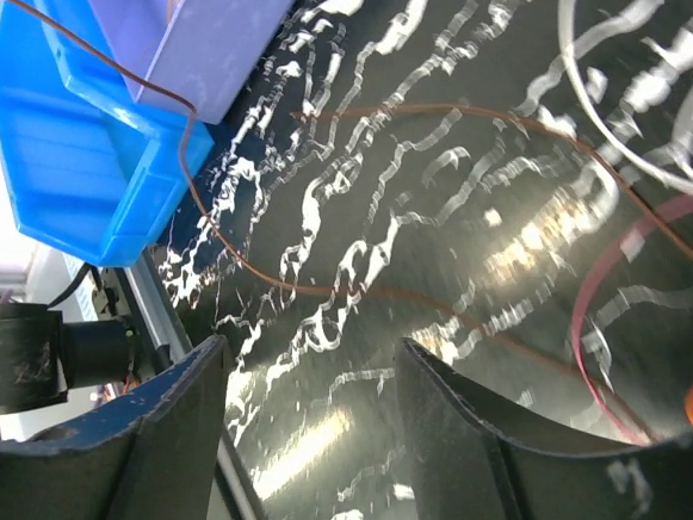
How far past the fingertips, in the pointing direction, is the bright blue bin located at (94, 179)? About 11.5 inches
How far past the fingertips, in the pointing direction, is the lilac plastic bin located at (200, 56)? About 9.5 inches
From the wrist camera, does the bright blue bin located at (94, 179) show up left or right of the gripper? Left
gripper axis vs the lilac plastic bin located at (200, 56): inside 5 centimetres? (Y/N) N
